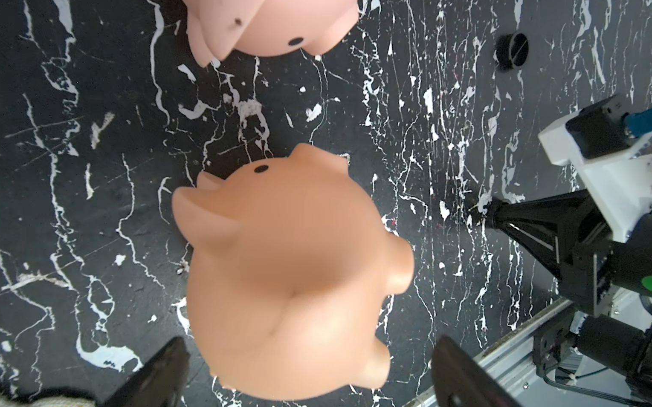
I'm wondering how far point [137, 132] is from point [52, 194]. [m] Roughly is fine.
Looks like 0.05 meters.
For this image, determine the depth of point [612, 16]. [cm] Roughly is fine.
Looks like 36 centimeters.
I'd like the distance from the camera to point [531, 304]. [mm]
Approximately 402 millimeters.
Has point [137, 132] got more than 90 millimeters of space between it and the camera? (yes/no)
yes
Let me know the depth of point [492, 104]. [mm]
Roughly 291 millimeters.
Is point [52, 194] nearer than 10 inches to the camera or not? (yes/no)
yes
